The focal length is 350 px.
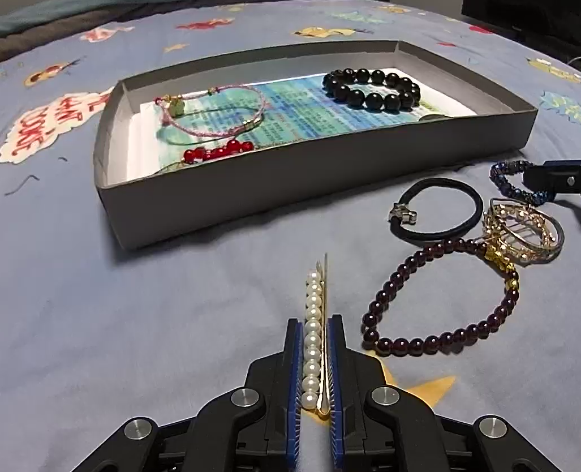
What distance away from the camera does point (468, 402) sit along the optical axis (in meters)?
0.096

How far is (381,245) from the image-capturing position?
0.487ft

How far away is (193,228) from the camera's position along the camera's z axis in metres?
0.159

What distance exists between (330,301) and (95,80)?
1.437 feet

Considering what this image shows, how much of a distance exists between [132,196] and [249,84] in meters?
0.212

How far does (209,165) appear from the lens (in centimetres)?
14.1

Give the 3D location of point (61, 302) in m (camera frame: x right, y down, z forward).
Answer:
(-0.103, 0.029, 0.130)

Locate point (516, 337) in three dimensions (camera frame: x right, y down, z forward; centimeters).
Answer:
(8.7, 3.9, 11.0)

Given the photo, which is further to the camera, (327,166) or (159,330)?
(327,166)

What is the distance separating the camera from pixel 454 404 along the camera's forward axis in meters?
0.096

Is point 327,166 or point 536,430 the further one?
point 327,166

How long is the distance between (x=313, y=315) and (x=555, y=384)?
9.8 centimetres

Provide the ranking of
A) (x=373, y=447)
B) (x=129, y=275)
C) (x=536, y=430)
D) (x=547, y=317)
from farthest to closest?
1. (x=129, y=275)
2. (x=547, y=317)
3. (x=536, y=430)
4. (x=373, y=447)

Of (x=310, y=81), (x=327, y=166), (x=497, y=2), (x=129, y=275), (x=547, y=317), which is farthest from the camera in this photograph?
(x=497, y=2)

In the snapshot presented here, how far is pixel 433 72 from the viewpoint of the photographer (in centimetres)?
30.0

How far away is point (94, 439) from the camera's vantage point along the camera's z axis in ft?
0.279

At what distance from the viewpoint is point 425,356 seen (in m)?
0.109

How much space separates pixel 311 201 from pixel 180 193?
6.5 centimetres

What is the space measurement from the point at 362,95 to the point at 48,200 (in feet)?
0.799

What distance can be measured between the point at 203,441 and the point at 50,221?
170mm

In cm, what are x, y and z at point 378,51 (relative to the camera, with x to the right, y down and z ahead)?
(9.1, -20.0, 33.0)

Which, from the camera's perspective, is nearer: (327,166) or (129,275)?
(129,275)

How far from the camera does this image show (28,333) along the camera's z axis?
0.116 metres
